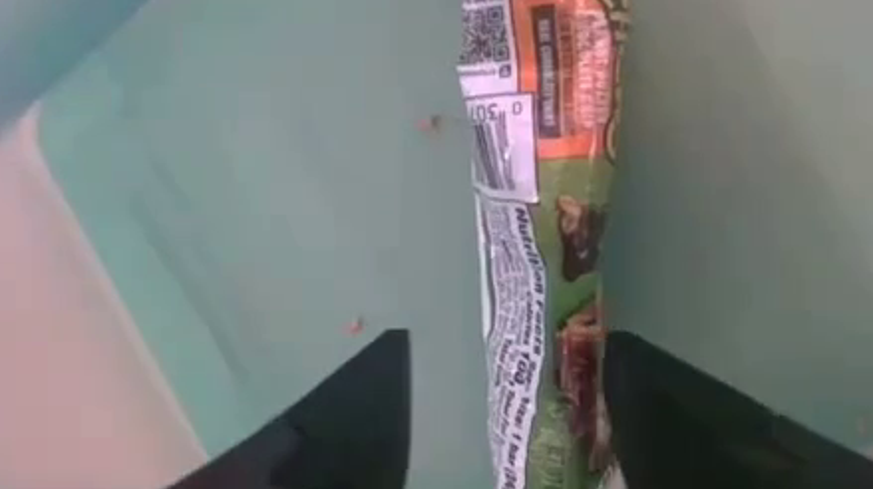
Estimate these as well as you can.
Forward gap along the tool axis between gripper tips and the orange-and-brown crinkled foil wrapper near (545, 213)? The gripper's remaining advance to be level with the orange-and-brown crinkled foil wrapper near (545, 213) is 0.016m.
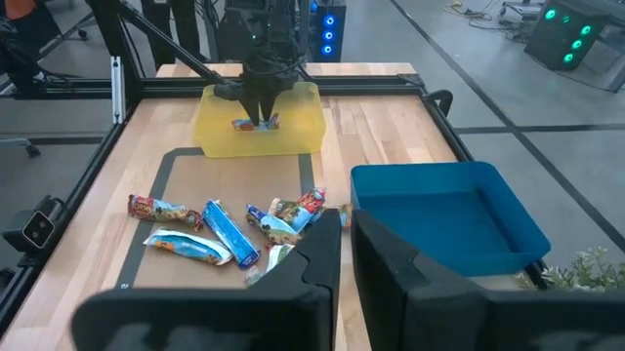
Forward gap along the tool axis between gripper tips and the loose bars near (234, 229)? The gripper's remaining advance to be level with the loose bars near (234, 229) is 0.326m.
